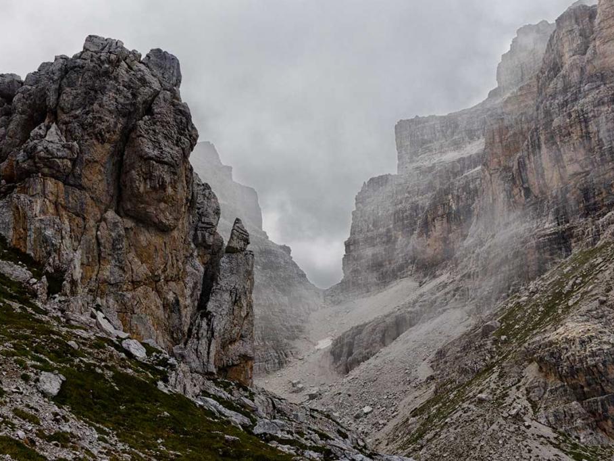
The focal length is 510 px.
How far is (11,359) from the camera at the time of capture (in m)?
34.5

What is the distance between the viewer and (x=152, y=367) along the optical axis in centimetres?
5265

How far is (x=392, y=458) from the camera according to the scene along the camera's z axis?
55.5m

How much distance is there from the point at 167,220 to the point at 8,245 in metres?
22.5

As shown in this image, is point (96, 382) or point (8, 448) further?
point (96, 382)

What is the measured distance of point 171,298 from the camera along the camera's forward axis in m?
75.3

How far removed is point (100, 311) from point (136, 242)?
13545 mm

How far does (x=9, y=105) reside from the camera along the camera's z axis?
7712 cm

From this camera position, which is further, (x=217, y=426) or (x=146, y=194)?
(x=146, y=194)

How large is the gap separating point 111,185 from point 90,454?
51.1 m

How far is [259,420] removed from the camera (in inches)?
2413

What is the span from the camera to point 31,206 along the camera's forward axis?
6143 cm

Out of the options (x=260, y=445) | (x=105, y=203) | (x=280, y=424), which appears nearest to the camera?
(x=260, y=445)

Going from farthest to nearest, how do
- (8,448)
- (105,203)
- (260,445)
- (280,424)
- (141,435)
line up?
(105,203), (280,424), (260,445), (141,435), (8,448)

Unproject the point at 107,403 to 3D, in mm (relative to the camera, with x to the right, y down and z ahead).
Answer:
(-15146, 13120, 38170)

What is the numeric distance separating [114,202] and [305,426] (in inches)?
1616

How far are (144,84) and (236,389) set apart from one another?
48.3m

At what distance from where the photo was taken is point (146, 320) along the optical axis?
70231mm

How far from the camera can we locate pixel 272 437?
53.0m

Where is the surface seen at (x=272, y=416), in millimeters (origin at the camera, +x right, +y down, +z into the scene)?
(-4808, 25971, 70487)

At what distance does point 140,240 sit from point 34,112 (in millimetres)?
24802

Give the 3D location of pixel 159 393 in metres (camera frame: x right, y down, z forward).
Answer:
(-13.61, 14.95, 46.29)

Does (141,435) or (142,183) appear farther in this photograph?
(142,183)
